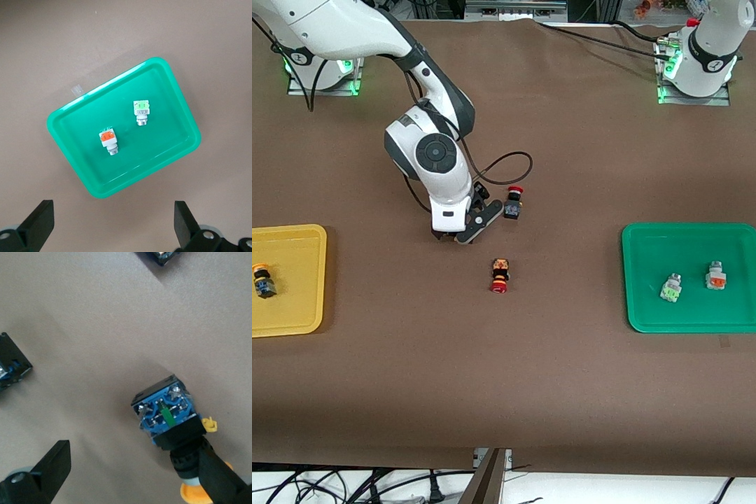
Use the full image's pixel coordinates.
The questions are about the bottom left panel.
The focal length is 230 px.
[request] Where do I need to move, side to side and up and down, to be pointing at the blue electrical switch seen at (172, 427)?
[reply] right by 22 mm, up by 25 mm
